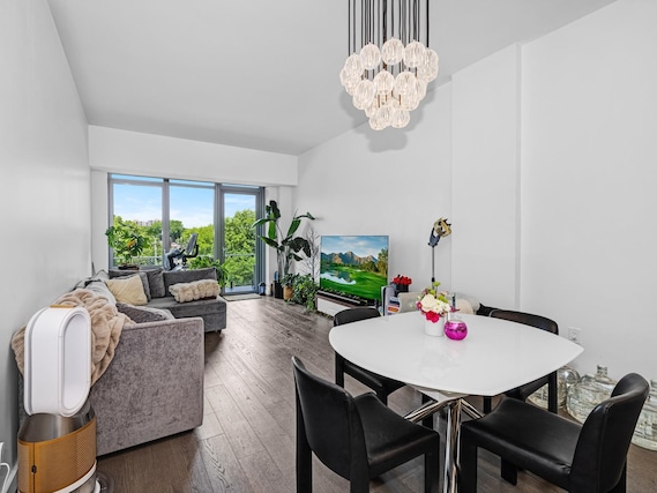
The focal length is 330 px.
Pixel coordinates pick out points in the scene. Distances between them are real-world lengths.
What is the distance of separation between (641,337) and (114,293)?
5.13 m

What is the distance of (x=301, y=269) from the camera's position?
6745mm

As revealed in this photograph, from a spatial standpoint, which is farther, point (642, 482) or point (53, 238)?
point (53, 238)

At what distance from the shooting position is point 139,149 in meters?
5.30

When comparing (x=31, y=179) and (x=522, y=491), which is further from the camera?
(x=31, y=179)

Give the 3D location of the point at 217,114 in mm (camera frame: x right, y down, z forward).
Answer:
(-1544, -1833, 4587)

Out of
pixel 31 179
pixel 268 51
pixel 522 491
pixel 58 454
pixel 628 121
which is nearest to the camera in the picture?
pixel 58 454

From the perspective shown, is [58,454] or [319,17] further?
[319,17]

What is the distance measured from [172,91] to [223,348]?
3.05 metres

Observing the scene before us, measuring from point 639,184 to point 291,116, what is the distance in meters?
3.86

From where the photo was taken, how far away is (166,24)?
2675 mm

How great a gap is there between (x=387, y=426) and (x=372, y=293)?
3.07m

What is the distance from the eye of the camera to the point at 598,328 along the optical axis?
2.58 meters

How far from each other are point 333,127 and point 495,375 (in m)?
4.61

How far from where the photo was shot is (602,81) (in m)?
2.53

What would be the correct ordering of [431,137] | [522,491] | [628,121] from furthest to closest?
[431,137], [628,121], [522,491]

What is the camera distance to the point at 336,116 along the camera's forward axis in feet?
15.4

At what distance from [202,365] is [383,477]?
1.28 m

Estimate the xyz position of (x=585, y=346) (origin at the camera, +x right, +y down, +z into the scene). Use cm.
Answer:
(207, 81, 265)

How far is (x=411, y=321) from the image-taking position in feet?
6.76

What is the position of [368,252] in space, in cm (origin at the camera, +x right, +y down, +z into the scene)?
(55, 8, 452)

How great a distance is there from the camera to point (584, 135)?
263cm

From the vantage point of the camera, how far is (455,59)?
323cm
